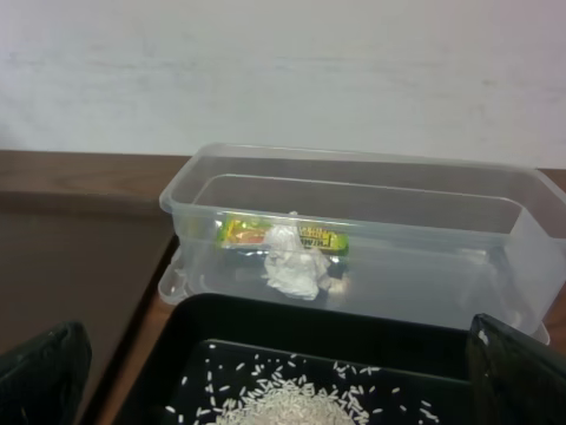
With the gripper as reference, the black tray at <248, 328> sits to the left.
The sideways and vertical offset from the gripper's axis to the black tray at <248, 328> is 0.7 in to the left and 5.1 in down.
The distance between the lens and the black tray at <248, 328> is 11.3 in.
